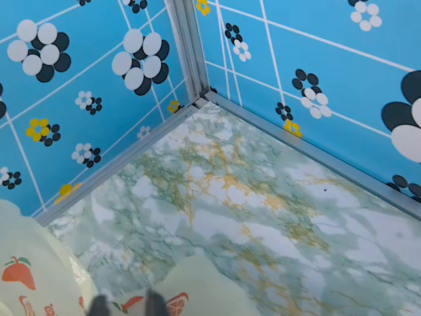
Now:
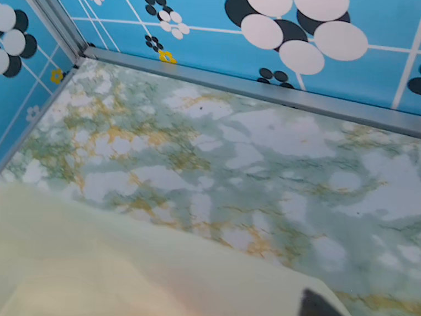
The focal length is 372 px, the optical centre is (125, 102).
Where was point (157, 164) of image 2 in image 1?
[272, 227]
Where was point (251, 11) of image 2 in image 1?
[410, 122]
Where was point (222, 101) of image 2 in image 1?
[349, 191]
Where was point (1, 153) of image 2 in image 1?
[109, 158]
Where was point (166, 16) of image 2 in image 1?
[311, 94]
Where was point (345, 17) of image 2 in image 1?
out of view
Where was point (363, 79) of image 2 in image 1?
out of view
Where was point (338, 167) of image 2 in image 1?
out of view
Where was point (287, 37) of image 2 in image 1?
out of view
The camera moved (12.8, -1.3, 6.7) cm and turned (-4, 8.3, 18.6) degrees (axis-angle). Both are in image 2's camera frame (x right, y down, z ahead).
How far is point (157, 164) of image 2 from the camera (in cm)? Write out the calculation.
In image 1: (272, 227)
Lens distortion: small, but non-square pixels can throw off triangulation
Depth by eye ≈ 51.8 cm
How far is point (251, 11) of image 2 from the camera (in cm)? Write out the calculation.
In image 1: (410, 122)
Lens distortion: small, but non-square pixels can throw off triangulation
Depth by eye ≈ 46.4 cm
